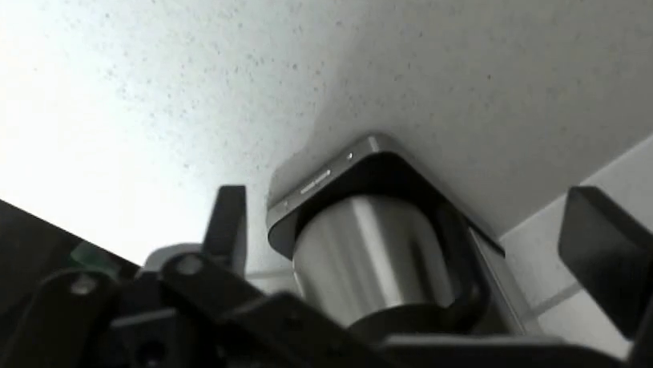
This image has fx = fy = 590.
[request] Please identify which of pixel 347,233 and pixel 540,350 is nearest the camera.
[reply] pixel 540,350
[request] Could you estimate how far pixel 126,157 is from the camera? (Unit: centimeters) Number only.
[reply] 56.9
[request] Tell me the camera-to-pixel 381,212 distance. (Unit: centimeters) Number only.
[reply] 59.7
